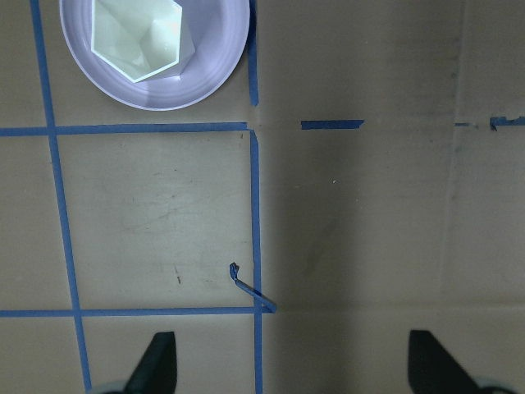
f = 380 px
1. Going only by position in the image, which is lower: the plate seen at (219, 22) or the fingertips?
In the image, the fingertips appear lower than the plate seen at (219, 22).
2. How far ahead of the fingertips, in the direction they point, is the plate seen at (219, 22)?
Estimated 28.0 cm.
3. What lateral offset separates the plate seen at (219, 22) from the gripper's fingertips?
Roughly 6.2 cm to the left for the plate seen at (219, 22).
